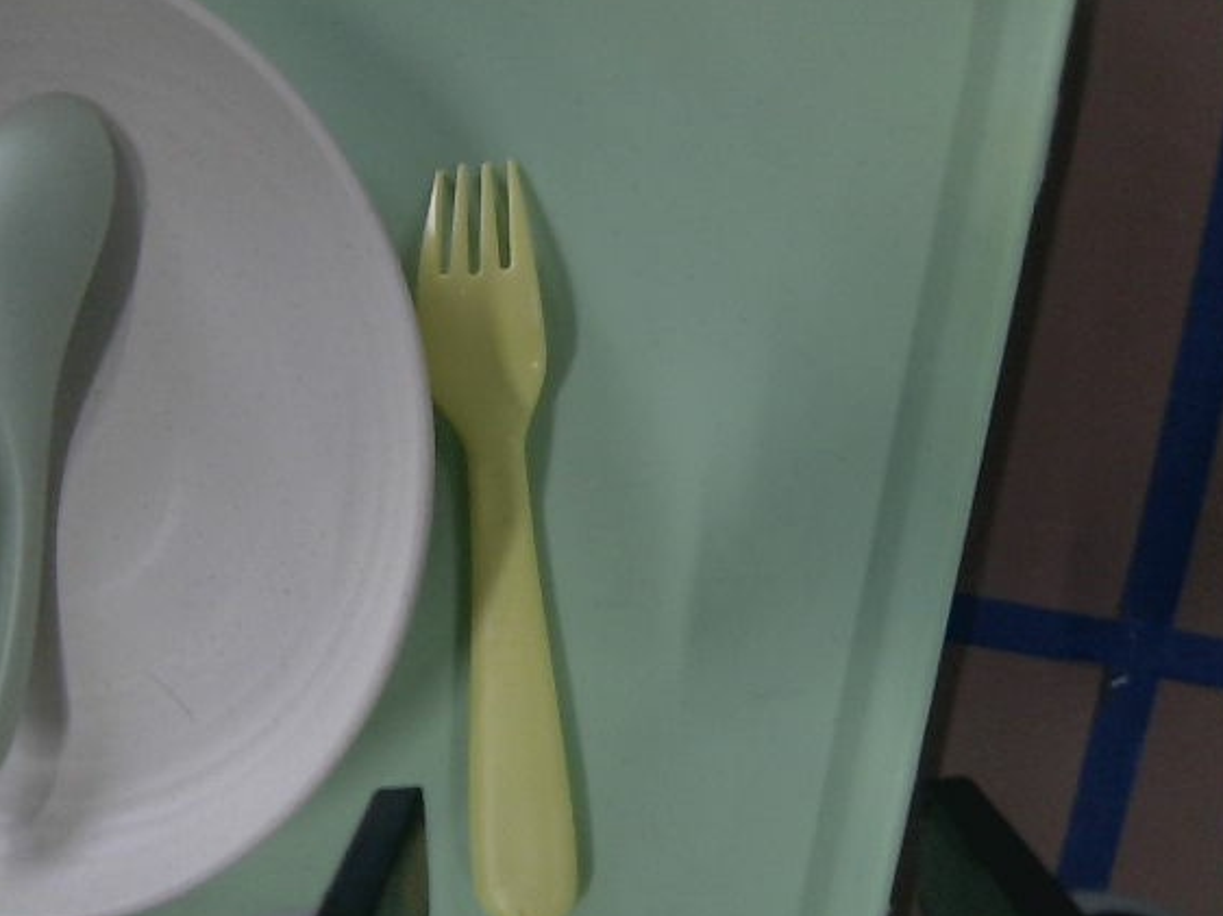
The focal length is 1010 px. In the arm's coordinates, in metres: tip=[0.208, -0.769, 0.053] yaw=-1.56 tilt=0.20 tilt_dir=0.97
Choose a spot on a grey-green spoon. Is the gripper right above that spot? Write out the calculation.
Grey-green spoon: at (27, 212)
Going straight down, the gripper lands at: (693, 740)
Offset right in the image ~ -0.132 m
Offset up in the image ~ 0.113 m
Image right, in the arm's axes = (cos(yaw), sin(yaw)) = (cos(-1.56), sin(-1.56)) = (0.011, -1.000)
Image up, in the arm's axes = (-sin(yaw), cos(yaw)) = (1.000, 0.011)
Move = offset right * image right + offset up * image up = -0.132 * (0.011, -1.000) + 0.113 * (1.000, 0.011) = (0.112, 0.133) m
Target = tip + move = (0.208, -0.769) + (0.112, 0.133) = (0.320, -0.636) m
Length of the move = sqrt(0.112**2 + 0.133**2) = 0.174 m
Lined up (within 0.02 m)? 0.174 >= 0.02, so no
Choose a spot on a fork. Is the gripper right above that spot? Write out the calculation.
Fork: at (482, 310)
Going straight down, the gripper lands at: (693, 740)
Offset right in the image ~ -0.038 m
Offset up in the image ~ 0.089 m
Image right, in the arm's axes = (cos(yaw), sin(yaw)) = (cos(-1.56), sin(-1.56)) = (0.011, -1.000)
Image up, in the arm's axes = (-sin(yaw), cos(yaw)) = (1.000, 0.011)
Move = offset right * image right + offset up * image up = -0.038 * (0.011, -1.000) + 0.089 * (1.000, 0.011) = (0.089, 0.039) m
Target = tip + move = (0.208, -0.769) + (0.089, 0.039) = (0.297, -0.730) m
Length of the move = sqrt(0.089**2 + 0.039**2) = 0.097 m
Lined up (within 0.02 m)? 0.097 >= 0.02, so no
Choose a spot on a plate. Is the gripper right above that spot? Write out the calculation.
Plate: at (244, 494)
Going straight down, the gripper lands at: (693, 740)
Offset right in the image ~ -0.094 m
Offset up in the image ~ 0.053 m
Image right, in the arm's axes = (cos(yaw), sin(yaw)) = (cos(-1.56), sin(-1.56)) = (0.011, -1.000)
Image up, in the arm's axes = (-sin(yaw), cos(yaw)) = (1.000, 0.011)
Move = offset right * image right + offset up * image up = -0.094 * (0.011, -1.000) + 0.053 * (1.000, 0.011) = (0.052, 0.095) m
Target = tip + move = (0.208, -0.769) + (0.052, 0.095) = (0.260, -0.674) m
Length of the move = sqrt(0.052**2 + 0.095**2) = 0.108 m
Lined up (within 0.02 m)? 0.108 >= 0.02, so no
